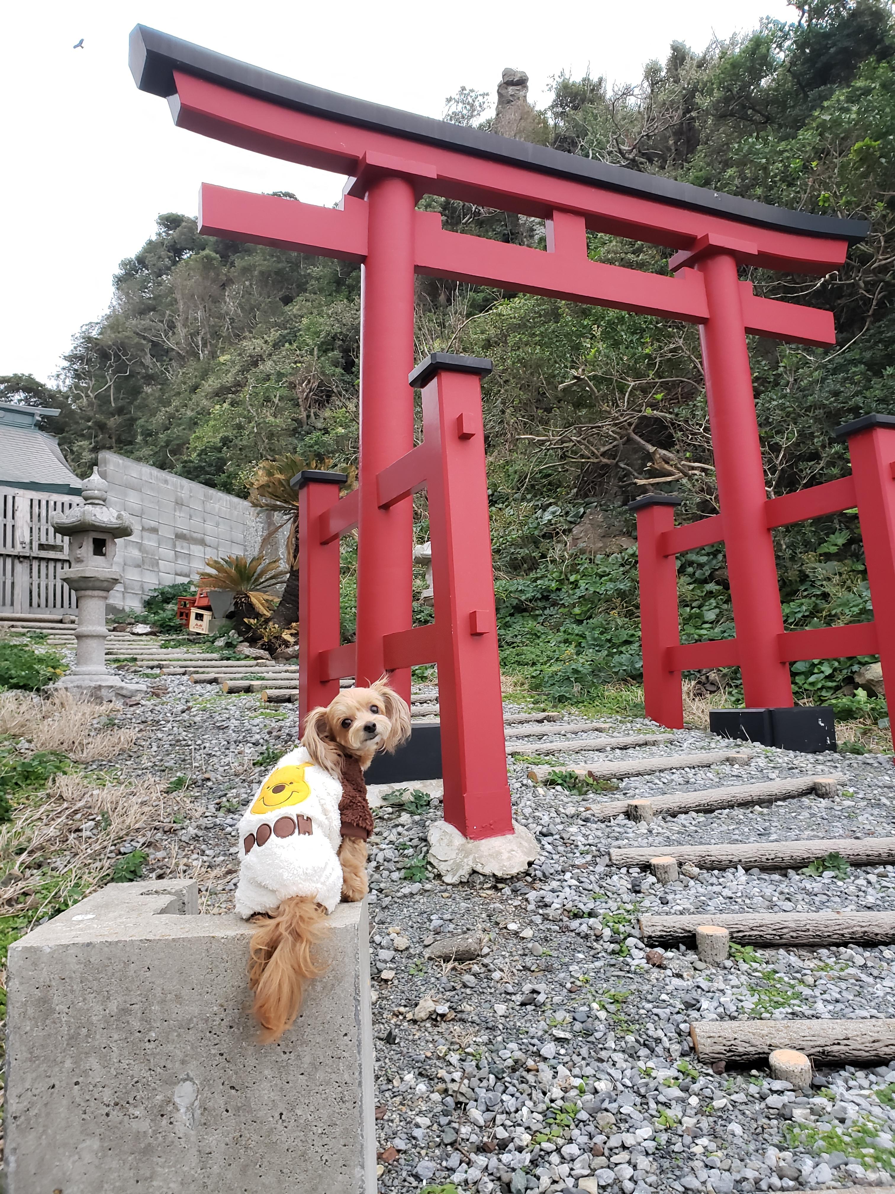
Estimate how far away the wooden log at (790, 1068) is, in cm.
213.0
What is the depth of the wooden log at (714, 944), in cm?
268.0
